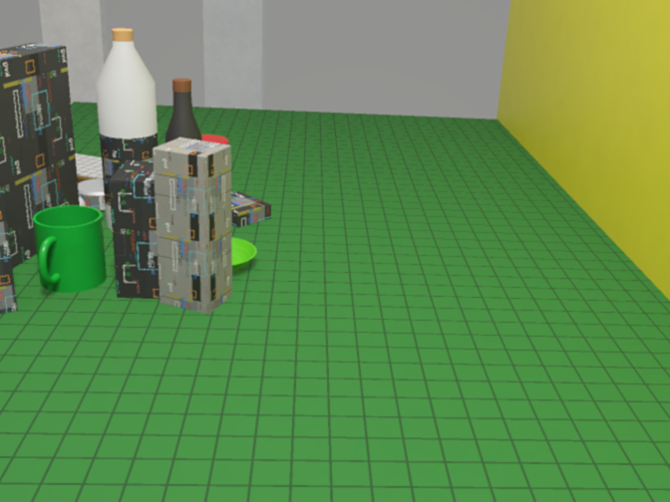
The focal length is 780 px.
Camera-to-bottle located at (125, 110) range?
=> Approximately 118.8 cm
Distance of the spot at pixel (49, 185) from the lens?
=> Approximately 117.5 cm
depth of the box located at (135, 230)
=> Approximately 100.8 cm
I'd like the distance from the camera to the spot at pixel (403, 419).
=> Approximately 81.1 cm
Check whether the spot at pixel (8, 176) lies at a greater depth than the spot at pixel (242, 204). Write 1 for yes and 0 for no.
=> 0
